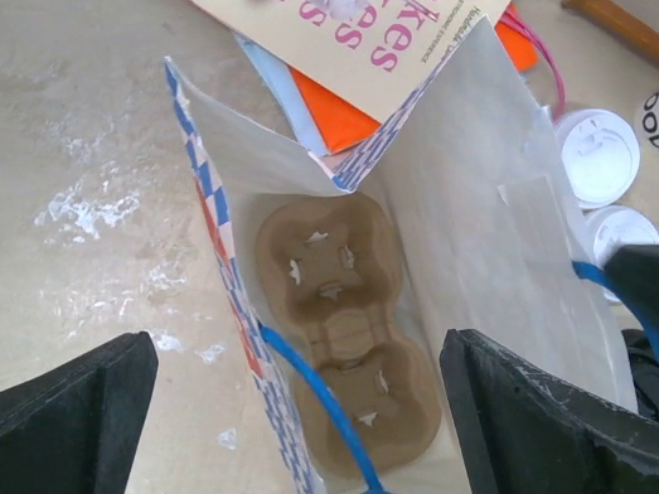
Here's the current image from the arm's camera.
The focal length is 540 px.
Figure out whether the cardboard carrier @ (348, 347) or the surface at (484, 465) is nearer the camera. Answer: surface at (484, 465)
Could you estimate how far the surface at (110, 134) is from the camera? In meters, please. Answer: 0.430
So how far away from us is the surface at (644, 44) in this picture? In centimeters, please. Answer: 50.3
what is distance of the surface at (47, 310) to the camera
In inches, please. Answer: 16.3
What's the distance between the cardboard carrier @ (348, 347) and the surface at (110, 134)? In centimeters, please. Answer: 25.3
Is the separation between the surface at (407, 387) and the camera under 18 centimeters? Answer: No.
